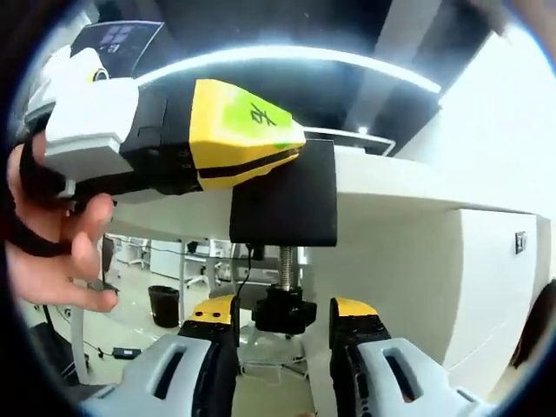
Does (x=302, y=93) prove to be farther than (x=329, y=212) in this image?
Yes

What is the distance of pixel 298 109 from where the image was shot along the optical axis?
9.205ft

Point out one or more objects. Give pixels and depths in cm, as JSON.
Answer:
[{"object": "black knob", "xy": [282, 311], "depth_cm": 8.7}, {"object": "white desk", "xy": [408, 191], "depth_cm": 9.0}, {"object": "black clamp fixture", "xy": [282, 204], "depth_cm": 8.2}, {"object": "bin", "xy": [163, 304], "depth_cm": 96.7}]

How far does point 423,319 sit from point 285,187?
6.85 inches

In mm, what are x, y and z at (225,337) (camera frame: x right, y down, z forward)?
(-26, 54, 60)

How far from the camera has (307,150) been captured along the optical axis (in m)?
0.087

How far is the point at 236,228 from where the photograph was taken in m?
0.081

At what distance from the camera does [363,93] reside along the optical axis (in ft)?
7.512

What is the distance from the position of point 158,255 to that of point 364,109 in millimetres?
4133

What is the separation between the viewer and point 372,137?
10.219 feet

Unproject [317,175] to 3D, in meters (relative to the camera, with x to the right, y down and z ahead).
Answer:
(0.014, -0.016, 0.085)

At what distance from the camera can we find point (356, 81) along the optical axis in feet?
6.830

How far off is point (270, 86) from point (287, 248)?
9.534 feet

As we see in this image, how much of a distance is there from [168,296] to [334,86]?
318.9 cm

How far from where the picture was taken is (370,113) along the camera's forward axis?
2683 millimetres

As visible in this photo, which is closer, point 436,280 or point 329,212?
point 329,212

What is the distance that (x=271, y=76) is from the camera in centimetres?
211.3

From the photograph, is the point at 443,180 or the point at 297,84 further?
the point at 297,84
